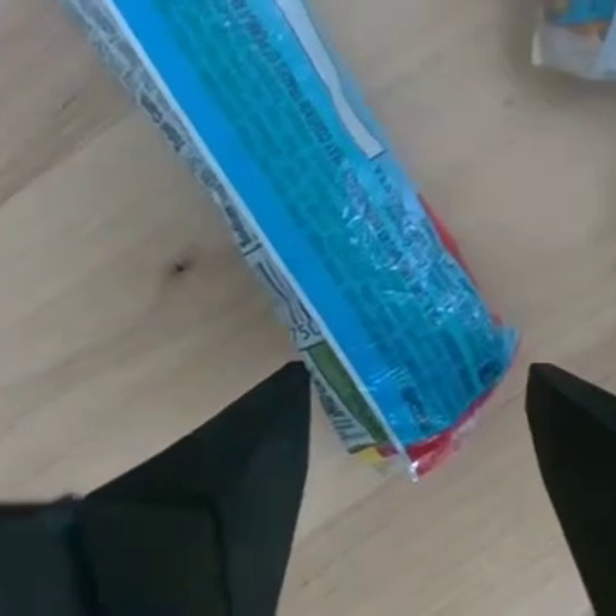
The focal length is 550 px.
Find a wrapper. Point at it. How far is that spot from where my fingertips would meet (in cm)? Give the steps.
Where the fingertips would meet: at (416, 400), depth ~ 10.9 cm
Wrapper: at (228, 69), depth ~ 8.3 cm
Forward = object depth - fingertip depth = 8.3 - 10.9 = -2.6 cm
Right of the fingertips ~ -3.1 cm
Down from the fingertips ~ -5.4 cm
Straight-line distance = sqrt(forward**2 + right**2 + down**2) = sqrt((-2.6)**2 + (-3.1)**2 + (-5.4)**2) = 6.7 cm
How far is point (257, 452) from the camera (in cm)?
7.3
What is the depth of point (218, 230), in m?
0.109
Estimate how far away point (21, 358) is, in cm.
11.0
